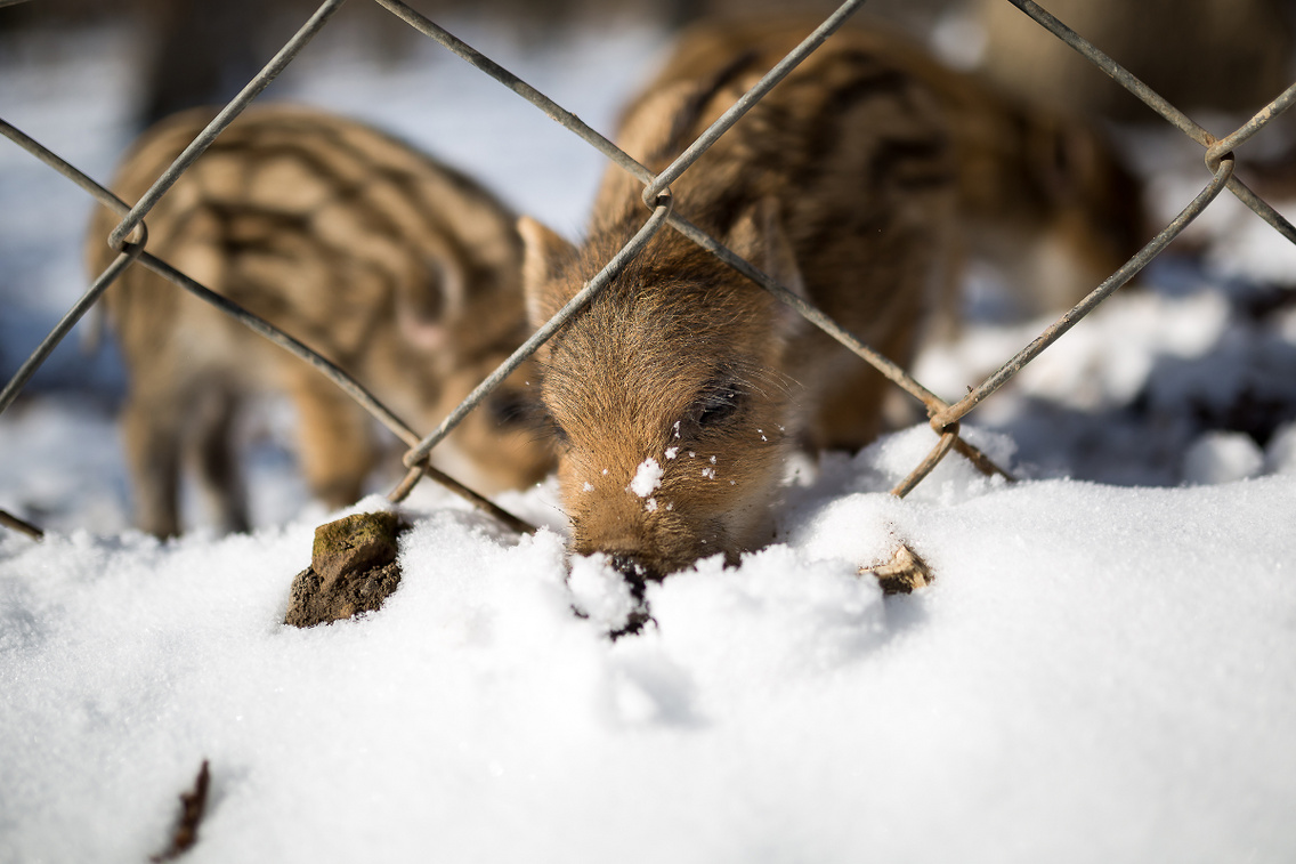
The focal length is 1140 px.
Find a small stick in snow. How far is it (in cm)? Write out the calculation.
Position in the image: (188, 817)
Edges: (170, 861), (207, 760)
Size in pixels = √((207 - 170)² + (861 - 760)²) = 108 px
Actual size ≈ 3.4 cm
Distance from the camera = focal length · actual size / size in pixels = 1140 · 3.4 / 108 = 35.9 cm
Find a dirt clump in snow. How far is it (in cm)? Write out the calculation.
Position in the image: (348, 570)
Edges: (294, 626), (396, 515)
Size in pixels = √((396 - 294)² + (626 - 515)²) = 151 px
Actual size ≈ 5.7 cm
Distance from the camera = focal length · actual size / size in pixels = 1140 · 5.7 / 151 = 43.0 cm
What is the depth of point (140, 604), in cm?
45.3
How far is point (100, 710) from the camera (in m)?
0.404
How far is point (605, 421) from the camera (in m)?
0.480
